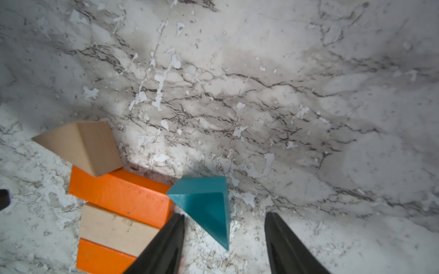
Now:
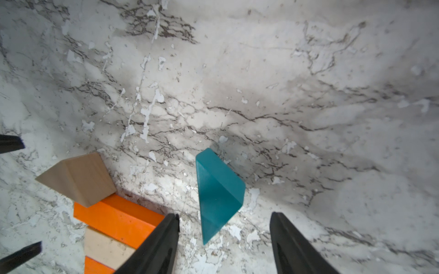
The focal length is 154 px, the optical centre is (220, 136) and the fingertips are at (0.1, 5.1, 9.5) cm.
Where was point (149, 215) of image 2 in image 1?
[159, 187]
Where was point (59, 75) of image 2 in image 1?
[59, 37]
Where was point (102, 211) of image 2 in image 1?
[106, 183]
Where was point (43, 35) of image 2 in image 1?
out of view
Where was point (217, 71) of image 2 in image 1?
[237, 39]
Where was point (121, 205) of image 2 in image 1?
[128, 178]
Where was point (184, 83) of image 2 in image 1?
[203, 49]
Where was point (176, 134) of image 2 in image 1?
[192, 101]
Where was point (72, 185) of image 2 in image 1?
[82, 151]
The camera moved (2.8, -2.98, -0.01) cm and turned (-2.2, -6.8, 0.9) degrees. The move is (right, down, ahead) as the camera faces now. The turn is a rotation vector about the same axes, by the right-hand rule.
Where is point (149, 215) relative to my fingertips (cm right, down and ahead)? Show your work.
Match in image 1: (159, 187)
Lens distortion: small
Corrected for the turn = (159, 187) rotated by (2.2, 6.8, -0.9) degrees = (181, 179)
Disparity in y = 179 - 215 = -36 px
Pixels from centre = 179 - 136 = 43 px
Depth = (focal length * move down - pixels from centre * move ahead) / disparity = (154 * (-2.98) - 43 * (-0.01)) / (-36) = (-458.92 - (-0.43)) / (-36) = -458.49 / (-36) = 12.7 cm
Right of the camera: about -5.9 cm
Down from the camera: about 6.2 cm
Offset = (right, down, depth) - fingertips = (-5.9, 6.2, 12.7) - (0.1, 5.1, 9.5) = (-6.0, 1.1, 3.2) cm
If I closed now, would that point be between the fingertips? no
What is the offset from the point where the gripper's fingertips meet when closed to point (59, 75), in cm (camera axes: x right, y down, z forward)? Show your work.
Match in image 1: (59, 37)
Lens distortion: small
Corrected for the turn = (59, 37) rotated by (2.2, 6.8, -0.9) degrees = (89, 42)
Disparity in y = 42 - 75 = -33 px
Pixels from centre = 42 - 136 = -94 px
Depth = (focal length * move down - pixels from centre * move ahead) / disparity = (154 * (-2.98) - (-94) * (-0.01)) / (-33) = (-458.92 - 0.94) / (-33) = -459.86 / (-33) = 13.9 cm
Right of the camera: about -14.6 cm
Down from the camera: about -5.1 cm
Offset = (right, down, depth) - fingertips = (-14.6, -5.1, 13.9) - (0.1, 5.1, 9.5) = (-14.7, -10.2, 4.4) cm
If I closed now, would that point be between the fingertips? no
